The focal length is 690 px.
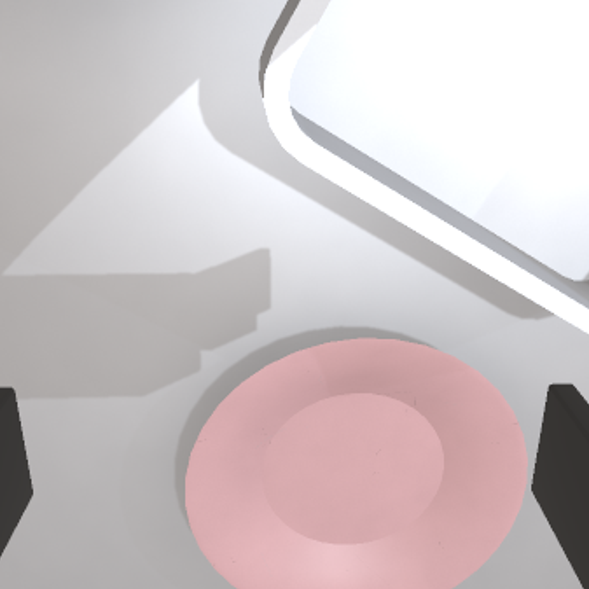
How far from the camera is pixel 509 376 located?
285 mm

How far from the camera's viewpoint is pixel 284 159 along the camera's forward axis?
0.25 meters

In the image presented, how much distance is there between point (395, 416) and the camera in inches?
11.17

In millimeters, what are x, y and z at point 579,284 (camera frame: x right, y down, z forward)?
(108, -4, 263)

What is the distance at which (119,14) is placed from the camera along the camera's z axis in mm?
225

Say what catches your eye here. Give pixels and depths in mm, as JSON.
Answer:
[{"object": "bin", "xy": [558, 69], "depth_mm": 237}, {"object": "plate", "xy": [355, 479], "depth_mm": 294}]

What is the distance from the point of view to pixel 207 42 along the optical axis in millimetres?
230

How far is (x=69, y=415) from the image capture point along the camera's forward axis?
278 mm

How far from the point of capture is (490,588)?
32.8 centimetres

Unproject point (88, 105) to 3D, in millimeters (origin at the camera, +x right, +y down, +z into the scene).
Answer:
(-69, -63, 235)

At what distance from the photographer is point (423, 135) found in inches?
9.56
